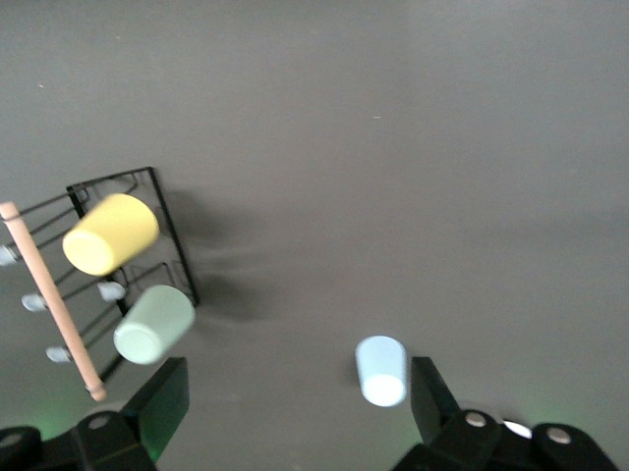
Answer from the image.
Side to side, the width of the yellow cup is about 6.7 centimetres.
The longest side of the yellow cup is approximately 10.8 centimetres.
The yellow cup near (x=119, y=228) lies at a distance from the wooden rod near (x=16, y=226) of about 9.6 centimetres.
